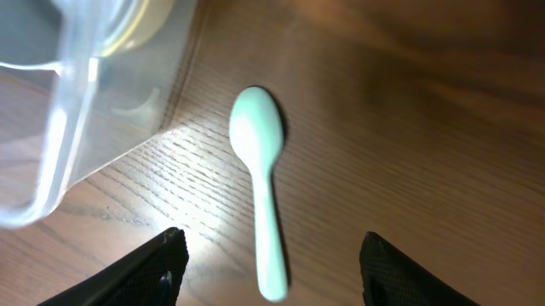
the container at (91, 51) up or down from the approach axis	up
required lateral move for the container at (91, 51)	left
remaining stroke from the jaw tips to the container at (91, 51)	12.1 centimeters
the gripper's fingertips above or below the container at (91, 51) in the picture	below
